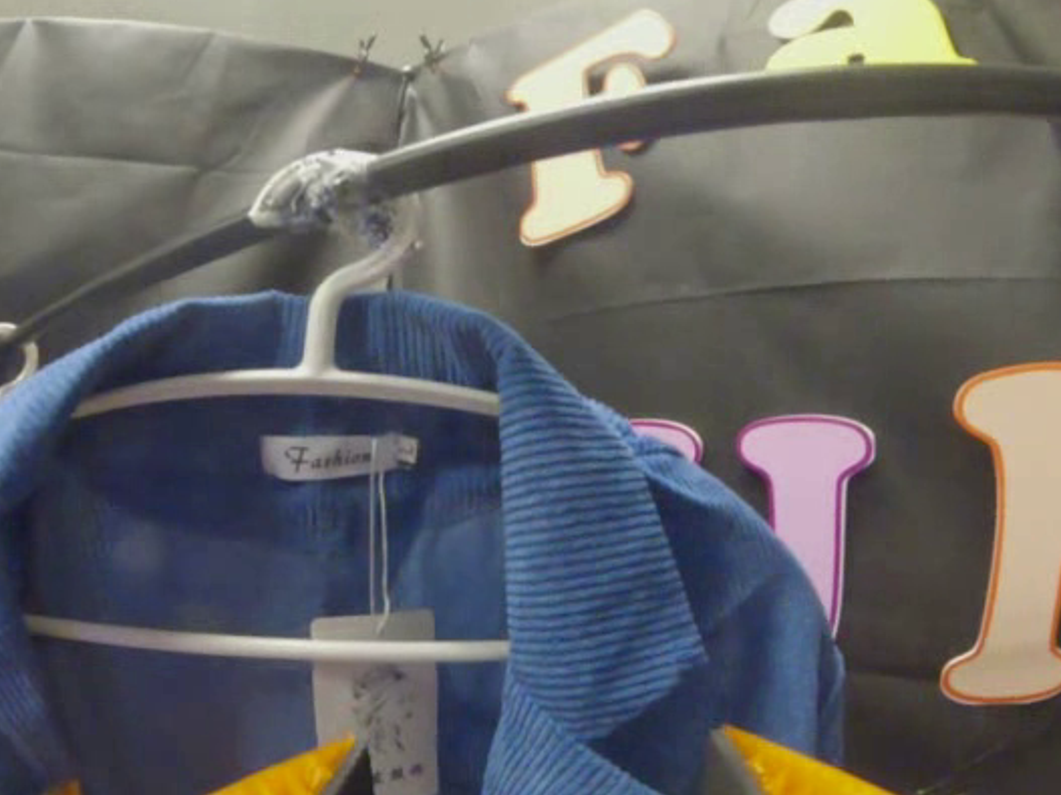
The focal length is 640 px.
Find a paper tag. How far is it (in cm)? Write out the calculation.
Location: (302, 457)
Edge pixels: (262, 457), (415, 457)
Size in pixels = 415 - 262 = 153 px
Physical size ≈ 4.9 cm
Distance from the camera = focal length * physical size / size in pixels = 640 * 4.9 / 153 = 20.5 cm
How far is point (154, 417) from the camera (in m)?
0.172
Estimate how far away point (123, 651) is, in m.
0.160
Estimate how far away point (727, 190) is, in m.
0.558
